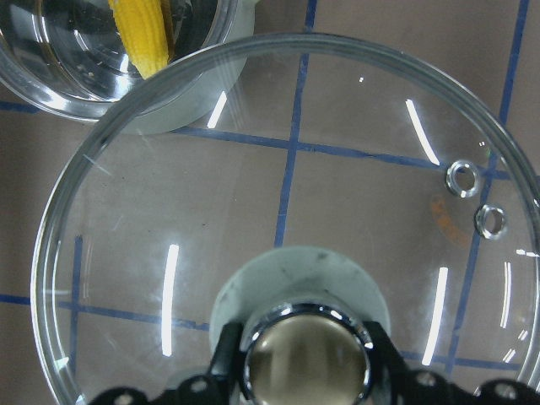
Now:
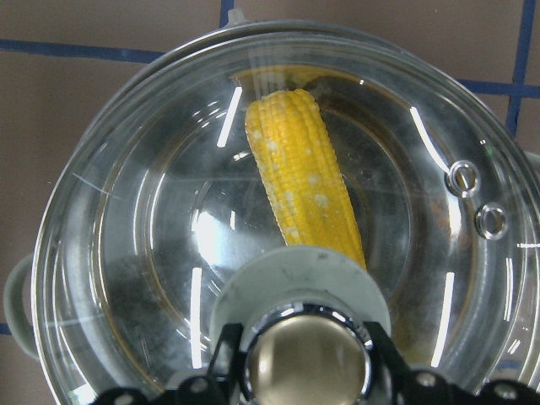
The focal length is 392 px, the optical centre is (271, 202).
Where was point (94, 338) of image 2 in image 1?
out of view
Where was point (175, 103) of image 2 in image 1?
out of view
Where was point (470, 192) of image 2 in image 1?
moved
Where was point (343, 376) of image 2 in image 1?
moved
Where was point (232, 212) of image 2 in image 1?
out of view
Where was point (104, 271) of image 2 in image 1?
out of view
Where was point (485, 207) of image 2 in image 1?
moved
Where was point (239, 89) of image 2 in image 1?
out of view
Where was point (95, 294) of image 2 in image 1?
out of view
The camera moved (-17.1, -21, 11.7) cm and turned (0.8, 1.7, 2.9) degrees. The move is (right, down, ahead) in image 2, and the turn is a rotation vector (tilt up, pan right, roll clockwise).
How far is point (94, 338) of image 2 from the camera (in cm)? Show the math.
Same point in image 1: out of view, so can't triangulate
Depth by eye ≈ 20.0 cm
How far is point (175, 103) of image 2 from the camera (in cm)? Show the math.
Same point in image 1: out of view, so can't triangulate
Depth by eye ≈ 18.9 cm
